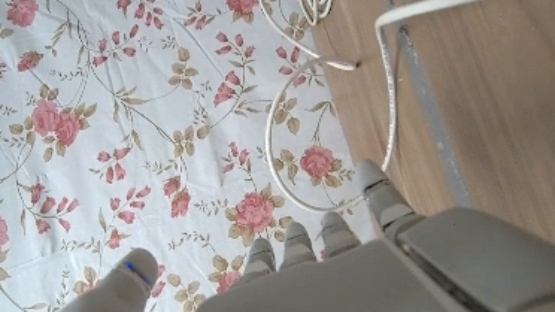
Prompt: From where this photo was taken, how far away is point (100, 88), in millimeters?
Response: 552 mm

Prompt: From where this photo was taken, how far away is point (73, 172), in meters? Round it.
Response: 0.52 m

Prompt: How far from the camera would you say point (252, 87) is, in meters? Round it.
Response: 0.54 m

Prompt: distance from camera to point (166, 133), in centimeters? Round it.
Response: 53 cm

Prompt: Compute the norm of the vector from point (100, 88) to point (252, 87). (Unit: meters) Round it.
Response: 0.26 m

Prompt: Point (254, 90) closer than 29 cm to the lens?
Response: no

